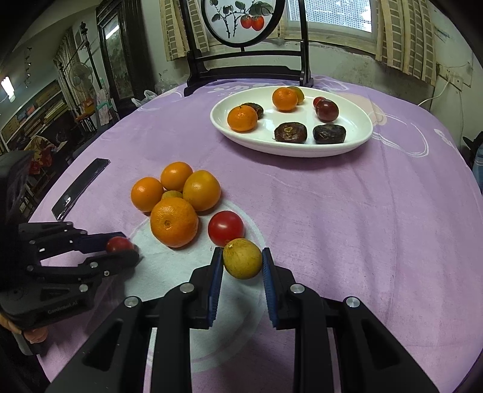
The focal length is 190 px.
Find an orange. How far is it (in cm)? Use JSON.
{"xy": [173, 217], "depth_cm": 14.1}
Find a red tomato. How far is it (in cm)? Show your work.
Location: (225, 227)
Endpoints: (208, 235), (241, 219)
Size in the image = √((241 - 208)² + (235 - 219)²) = 37 px
Actual size ≈ 2.9 cm
Depth = focal length · actual size / size in the image = 190 · 2.9 / 37 = 14.9 cm
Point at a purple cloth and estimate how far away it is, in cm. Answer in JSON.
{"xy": [381, 223], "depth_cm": 14.5}
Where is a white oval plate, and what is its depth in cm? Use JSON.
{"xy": [358, 125], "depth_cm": 23.4}
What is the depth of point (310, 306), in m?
0.063
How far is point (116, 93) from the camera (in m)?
1.253
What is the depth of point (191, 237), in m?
0.151
